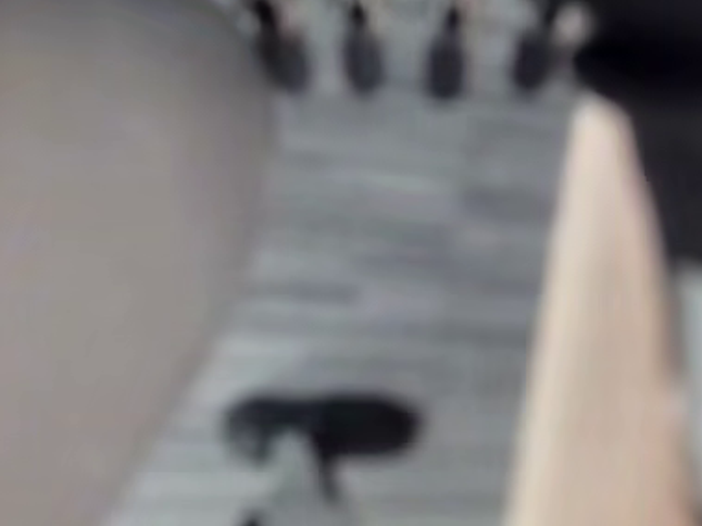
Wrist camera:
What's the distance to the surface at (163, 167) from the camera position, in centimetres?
Roughly 11.6 cm
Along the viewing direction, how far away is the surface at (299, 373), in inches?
Roughly 25.9 in
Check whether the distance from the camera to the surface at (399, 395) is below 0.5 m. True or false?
False
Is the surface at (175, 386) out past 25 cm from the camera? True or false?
False
